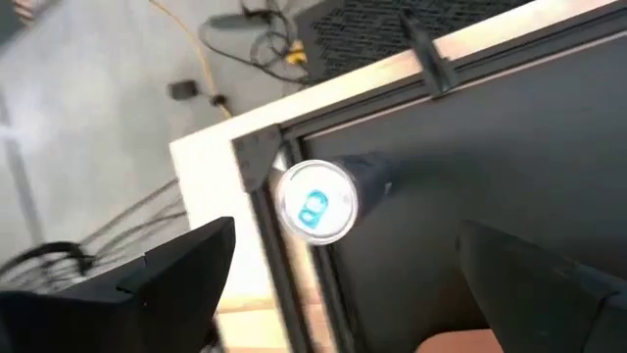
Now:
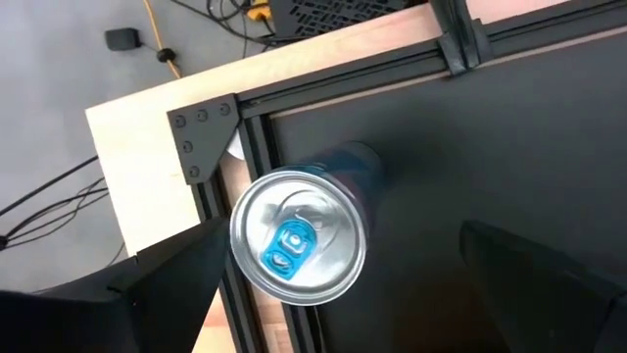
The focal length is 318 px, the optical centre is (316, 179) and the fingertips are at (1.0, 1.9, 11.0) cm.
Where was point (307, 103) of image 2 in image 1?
[330, 126]
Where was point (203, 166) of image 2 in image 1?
[256, 178]
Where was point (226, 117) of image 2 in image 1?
[272, 140]
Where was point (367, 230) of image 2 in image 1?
[361, 202]
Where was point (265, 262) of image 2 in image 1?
[299, 219]
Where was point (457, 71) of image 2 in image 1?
[437, 94]
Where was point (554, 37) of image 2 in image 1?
[500, 66]
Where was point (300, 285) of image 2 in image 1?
[320, 233]
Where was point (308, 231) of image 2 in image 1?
[322, 199]
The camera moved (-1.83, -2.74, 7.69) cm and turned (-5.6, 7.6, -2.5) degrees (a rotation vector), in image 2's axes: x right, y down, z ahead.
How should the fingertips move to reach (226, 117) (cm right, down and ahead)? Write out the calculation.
In image 1: (272, 140)
Lens distortion: small, but there's too little parallax to triangulate reliably
Depth: about 23.5 cm
Right of the camera = (x - centre x) * depth / focal length = (226 - 316) * 23.5 / 318 = -6.7 cm
Down from the camera = (y - centre y) * depth / focal length = (117 - 179) * 23.5 / 318 = -4.6 cm
Offset = (right, down, depth) - fingertips = (-6.7, -4.6, 23.5) - (1.0, 1.9, 11.0) = (-7.7, -6.5, 12.5) cm
Between the fingers? no
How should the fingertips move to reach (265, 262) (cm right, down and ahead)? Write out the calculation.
In image 1: (299, 219)
Lens distortion: small
Without the rotation = (299, 219) rotated by (5.6, -7.6, 2.5) degrees = (255, 186)
Disparity in y = 186 - 262 = -76 px
Pixels from centre = 186 - 179 = 7 px
Depth = (focal length * move down - pixels from centre * move ahead) / disparity = (318 * (-2.74) - 7 * 7.69) / (-76) = (-871.32 - 53.83) / (-76) = -925.15 / (-76) = 12.2 cm
Right of the camera = (x - centre x) * depth / focal length = (265 - 316) * 12.2 / 318 = -2.0 cm
Down from the camera = (y - centre y) * depth / focal length = (262 - 179) * 12.2 / 318 = 3.2 cm
Offset = (right, down, depth) - fingertips = (-2.0, 3.2, 12.2) - (1.0, 1.9, 11.0) = (-3.0, 1.3, 1.2) cm
Between the fingers? maybe
